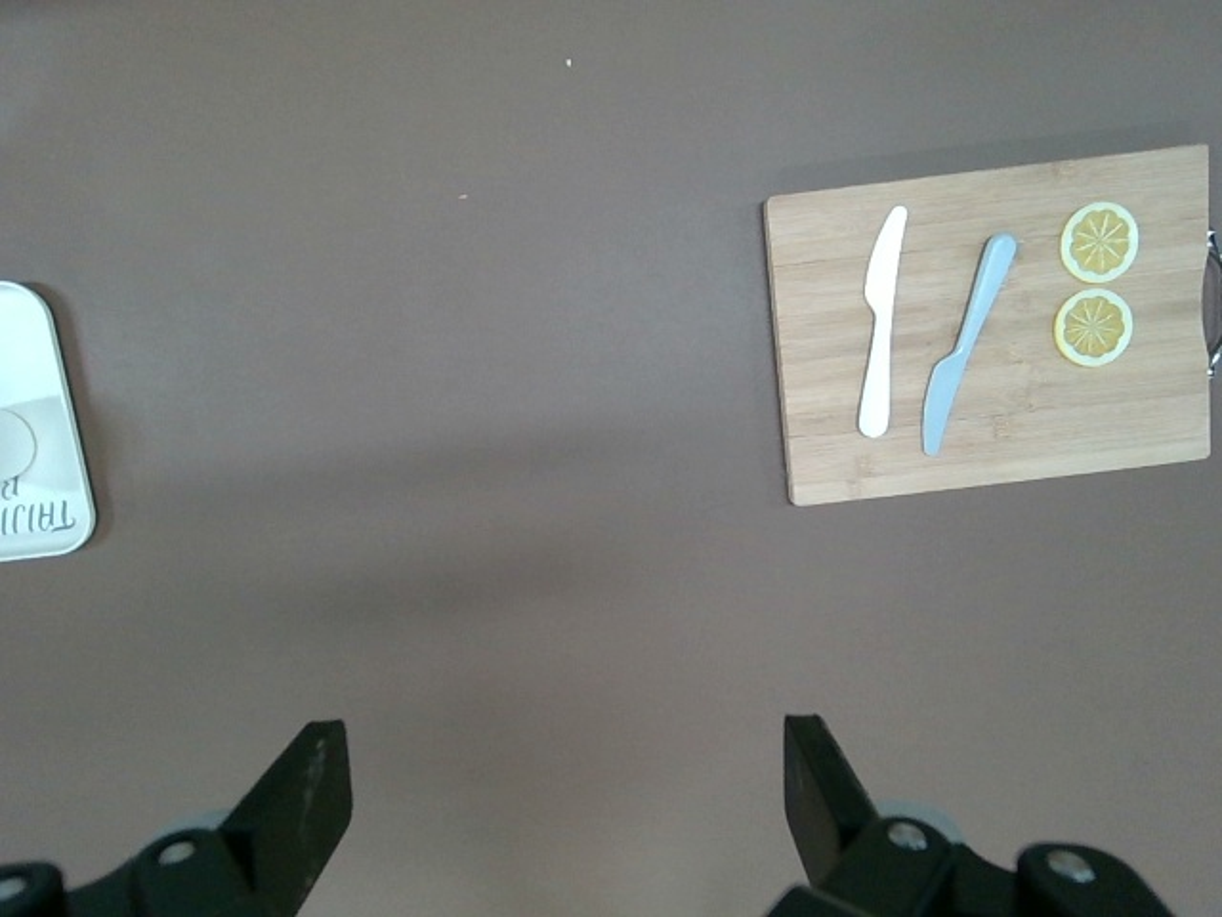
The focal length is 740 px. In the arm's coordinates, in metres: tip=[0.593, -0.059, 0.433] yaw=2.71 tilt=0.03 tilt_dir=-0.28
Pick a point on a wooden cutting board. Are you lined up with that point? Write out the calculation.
Wooden cutting board: at (820, 421)
Spot straight below the gripper: (615, 470)
Error right in the picture ≈ 0.159 m
Error up in the picture ≈ 0.038 m
Picture right, in the arm's axes = (cos(yaw), sin(yaw)) = (cos(2.71), sin(2.71)) = (-0.908, 0.418)
Picture up, in the arm's axes = (-sin(yaw), cos(yaw)) = (-0.418, -0.908)
Move = error right * picture right + error up * picture up = 0.159 * (-0.908, 0.418) + 0.038 * (-0.418, -0.908) = (-0.160, 0.032) m
Target = tip + move = (0.593, -0.059) + (-0.160, 0.032) = (0.433, -0.027) m
Length of the move = sqrt((-0.160)^2 + 0.032^2) = 0.163 m
Lined up (within 0.02 m)? 0.163 >= 0.02, so no
